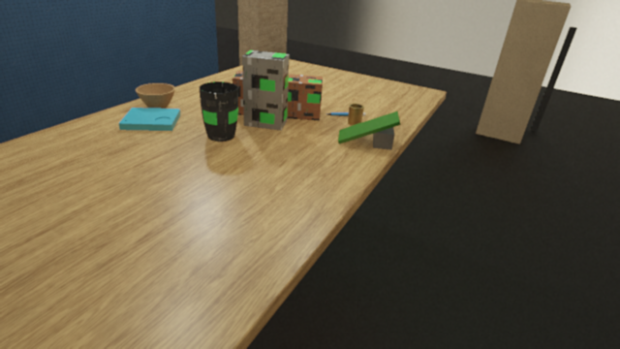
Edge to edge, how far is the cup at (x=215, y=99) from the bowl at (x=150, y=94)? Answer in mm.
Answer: about 189 mm
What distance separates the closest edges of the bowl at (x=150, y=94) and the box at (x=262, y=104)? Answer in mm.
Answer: about 234 mm
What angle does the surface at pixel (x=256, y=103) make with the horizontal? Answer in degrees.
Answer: about 90 deg
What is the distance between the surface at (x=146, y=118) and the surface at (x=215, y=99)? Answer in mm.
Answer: about 249 mm
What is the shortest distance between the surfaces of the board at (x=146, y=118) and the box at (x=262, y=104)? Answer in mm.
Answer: about 186 mm
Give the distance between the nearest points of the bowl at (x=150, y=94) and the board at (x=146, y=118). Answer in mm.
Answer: about 18 mm
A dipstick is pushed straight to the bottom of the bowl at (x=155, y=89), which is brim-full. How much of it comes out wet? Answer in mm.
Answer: about 53 mm
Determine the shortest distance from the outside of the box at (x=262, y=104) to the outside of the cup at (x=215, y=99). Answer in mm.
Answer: about 42 mm
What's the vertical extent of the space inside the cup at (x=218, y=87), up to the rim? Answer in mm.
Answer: about 126 mm
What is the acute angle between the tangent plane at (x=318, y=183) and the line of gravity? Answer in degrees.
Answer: about 90 deg
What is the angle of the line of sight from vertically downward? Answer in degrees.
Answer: about 60 deg
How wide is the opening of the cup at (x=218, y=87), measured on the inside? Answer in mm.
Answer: about 92 mm
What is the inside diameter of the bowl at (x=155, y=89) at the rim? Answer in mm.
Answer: about 101 mm
